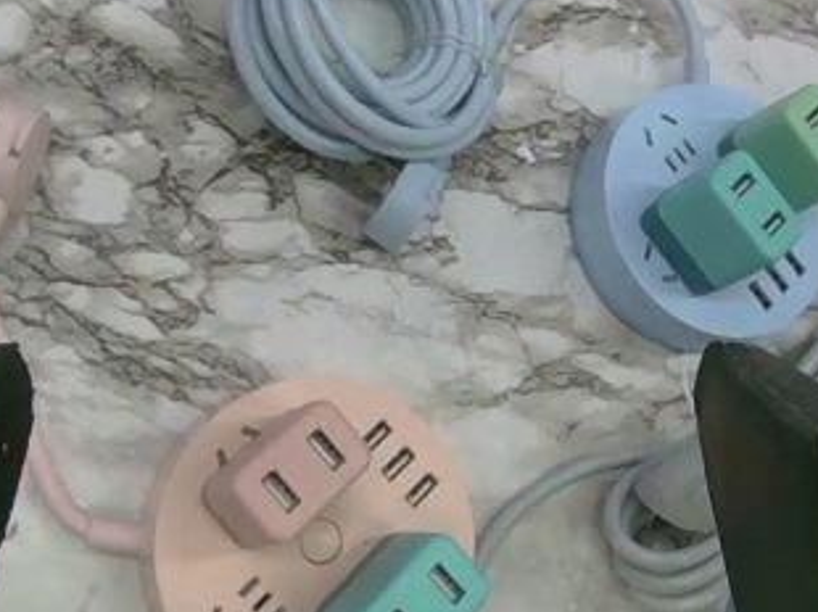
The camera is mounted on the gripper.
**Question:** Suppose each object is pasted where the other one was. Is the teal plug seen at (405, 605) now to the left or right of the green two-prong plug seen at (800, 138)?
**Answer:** right

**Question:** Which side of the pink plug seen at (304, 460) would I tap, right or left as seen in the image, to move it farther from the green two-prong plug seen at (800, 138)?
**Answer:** right

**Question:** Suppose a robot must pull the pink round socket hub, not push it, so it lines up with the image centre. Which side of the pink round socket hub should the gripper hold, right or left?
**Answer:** right

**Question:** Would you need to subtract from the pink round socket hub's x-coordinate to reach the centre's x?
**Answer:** no

